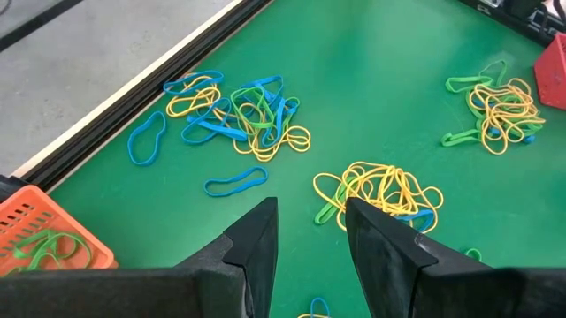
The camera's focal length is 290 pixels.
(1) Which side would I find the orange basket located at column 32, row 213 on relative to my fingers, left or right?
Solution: left
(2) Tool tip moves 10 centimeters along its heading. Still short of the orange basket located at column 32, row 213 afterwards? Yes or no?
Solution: yes
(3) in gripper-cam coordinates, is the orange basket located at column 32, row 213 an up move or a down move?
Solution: down
